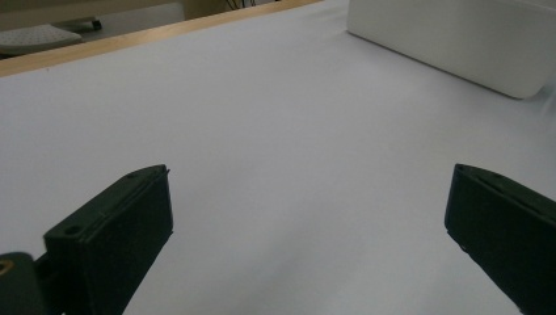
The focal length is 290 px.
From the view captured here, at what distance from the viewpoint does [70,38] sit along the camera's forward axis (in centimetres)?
147.1

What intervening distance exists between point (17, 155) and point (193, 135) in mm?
133

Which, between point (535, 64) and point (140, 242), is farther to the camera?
point (535, 64)

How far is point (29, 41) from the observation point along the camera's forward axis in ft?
4.43

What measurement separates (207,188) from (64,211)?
0.306ft

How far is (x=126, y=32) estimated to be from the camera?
69.79 inches

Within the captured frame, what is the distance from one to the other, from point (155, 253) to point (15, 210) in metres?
0.17

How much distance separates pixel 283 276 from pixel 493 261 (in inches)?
4.48

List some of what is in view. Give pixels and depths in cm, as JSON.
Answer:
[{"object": "long white bin", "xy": [459, 40], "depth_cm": 33.8}]

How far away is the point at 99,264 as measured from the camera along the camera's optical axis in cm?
5.9

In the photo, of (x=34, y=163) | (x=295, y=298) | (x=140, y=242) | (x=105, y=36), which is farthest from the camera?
(x=105, y=36)

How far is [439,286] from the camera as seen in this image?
0.17 m

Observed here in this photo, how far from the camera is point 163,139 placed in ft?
0.80

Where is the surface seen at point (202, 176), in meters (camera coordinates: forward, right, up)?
(0.217, -0.058, -0.014)

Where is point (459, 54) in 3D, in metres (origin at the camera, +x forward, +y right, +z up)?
(0.345, 0.221, 0.126)

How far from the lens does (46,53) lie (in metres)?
0.38

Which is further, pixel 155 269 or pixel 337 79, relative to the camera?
pixel 337 79

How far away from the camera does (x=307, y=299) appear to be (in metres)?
0.16
